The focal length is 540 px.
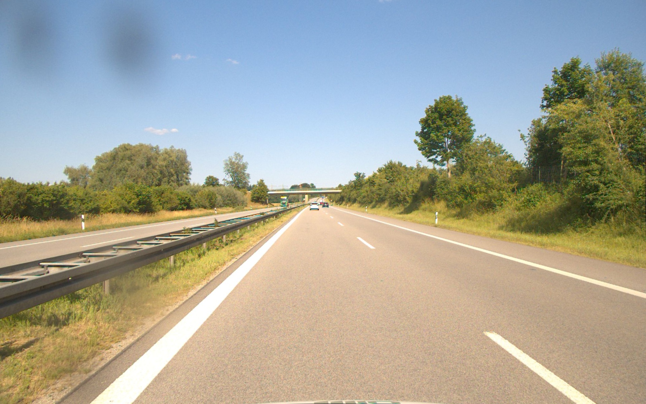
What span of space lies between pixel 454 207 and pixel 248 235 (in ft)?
96.3

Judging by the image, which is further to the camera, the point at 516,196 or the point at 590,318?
the point at 516,196

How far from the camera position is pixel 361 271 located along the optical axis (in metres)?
12.2

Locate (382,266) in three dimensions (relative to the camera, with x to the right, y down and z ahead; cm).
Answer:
(132, 155, 1316)

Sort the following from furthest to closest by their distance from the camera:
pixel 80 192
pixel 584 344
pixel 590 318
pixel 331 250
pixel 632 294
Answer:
pixel 80 192
pixel 331 250
pixel 632 294
pixel 590 318
pixel 584 344

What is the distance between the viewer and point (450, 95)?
183 feet

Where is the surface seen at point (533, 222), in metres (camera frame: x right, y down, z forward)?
(11.48, 1.24, 30.42)

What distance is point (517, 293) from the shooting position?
927 centimetres

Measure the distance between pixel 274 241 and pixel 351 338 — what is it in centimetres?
1476

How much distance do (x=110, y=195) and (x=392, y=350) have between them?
221 feet

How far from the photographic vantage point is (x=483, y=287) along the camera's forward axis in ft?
32.5

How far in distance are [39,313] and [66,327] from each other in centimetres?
72

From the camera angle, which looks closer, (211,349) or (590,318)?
(211,349)

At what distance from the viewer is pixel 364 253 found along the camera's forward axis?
16.4m

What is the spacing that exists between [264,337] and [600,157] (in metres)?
21.6

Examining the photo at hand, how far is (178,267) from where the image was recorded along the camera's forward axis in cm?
1162

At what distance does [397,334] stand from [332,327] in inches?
34.2

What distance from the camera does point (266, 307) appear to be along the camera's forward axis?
25.7 ft

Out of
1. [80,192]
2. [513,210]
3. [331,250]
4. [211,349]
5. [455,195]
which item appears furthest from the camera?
[80,192]

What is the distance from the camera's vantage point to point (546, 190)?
33.2 meters

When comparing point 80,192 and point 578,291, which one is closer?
point 578,291

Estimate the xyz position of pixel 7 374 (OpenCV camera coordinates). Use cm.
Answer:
(-274, 143, 465)

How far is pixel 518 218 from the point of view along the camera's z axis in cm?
3251
